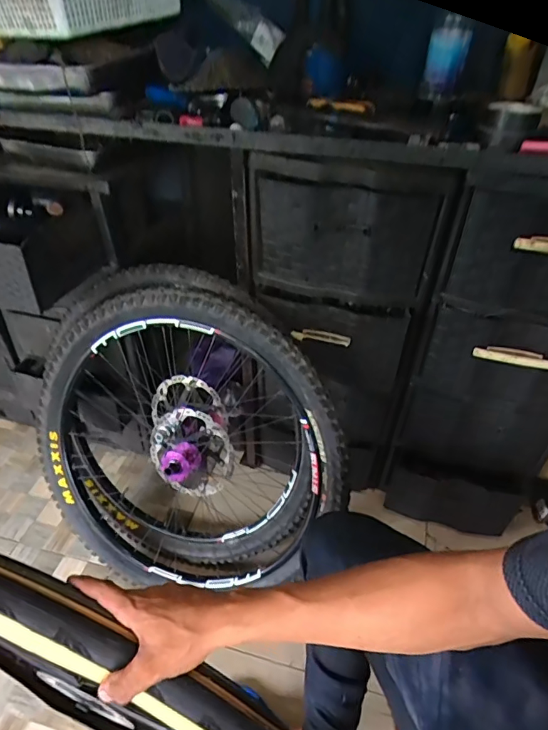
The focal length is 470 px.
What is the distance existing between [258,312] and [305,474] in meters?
0.329

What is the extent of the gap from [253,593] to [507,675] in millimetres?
285

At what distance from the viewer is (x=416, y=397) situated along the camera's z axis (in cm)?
101.2

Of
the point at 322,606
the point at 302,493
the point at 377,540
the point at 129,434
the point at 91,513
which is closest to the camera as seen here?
the point at 322,606

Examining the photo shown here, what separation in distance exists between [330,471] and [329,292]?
13.45 inches

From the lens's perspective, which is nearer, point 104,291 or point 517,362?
point 517,362

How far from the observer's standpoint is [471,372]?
915 millimetres

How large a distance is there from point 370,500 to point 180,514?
0.510m

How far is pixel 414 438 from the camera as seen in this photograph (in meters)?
1.090

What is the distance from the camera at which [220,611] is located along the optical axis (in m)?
0.406

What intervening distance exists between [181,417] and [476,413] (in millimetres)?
628

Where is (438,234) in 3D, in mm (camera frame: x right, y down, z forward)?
(264, -206, 783)

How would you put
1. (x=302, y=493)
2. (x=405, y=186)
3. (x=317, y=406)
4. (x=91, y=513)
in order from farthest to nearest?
(x=91, y=513), (x=302, y=493), (x=317, y=406), (x=405, y=186)

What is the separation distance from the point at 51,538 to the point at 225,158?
0.982 meters

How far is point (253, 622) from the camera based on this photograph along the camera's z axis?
0.401 metres

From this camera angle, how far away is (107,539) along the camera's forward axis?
1041 millimetres

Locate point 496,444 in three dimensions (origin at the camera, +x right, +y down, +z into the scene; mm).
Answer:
(488, 178, 1019)

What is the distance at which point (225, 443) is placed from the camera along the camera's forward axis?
98.3cm

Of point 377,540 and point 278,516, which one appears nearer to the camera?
point 377,540

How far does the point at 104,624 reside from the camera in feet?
1.399

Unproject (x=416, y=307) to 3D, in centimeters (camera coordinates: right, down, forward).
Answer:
(26.4, -10.2, 88.7)

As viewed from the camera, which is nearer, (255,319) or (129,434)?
(255,319)

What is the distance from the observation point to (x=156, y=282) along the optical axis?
95.5cm
